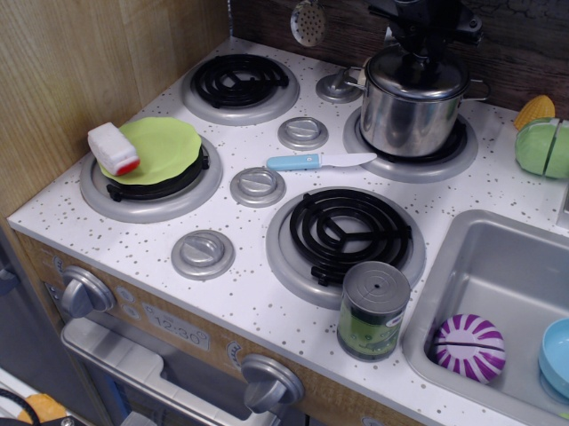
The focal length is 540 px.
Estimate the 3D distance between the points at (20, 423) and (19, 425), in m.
0.001
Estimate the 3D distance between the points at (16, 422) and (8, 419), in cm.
0.5
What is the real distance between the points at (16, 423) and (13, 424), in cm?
0.1
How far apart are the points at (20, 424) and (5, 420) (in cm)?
0.8
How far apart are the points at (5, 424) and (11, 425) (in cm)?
0.3
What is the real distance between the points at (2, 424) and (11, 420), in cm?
0.4
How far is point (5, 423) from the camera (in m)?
0.262
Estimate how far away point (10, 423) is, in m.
0.262
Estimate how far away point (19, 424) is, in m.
0.262
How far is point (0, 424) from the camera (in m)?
0.262
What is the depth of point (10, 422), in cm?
26.3
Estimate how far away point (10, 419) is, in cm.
26.4
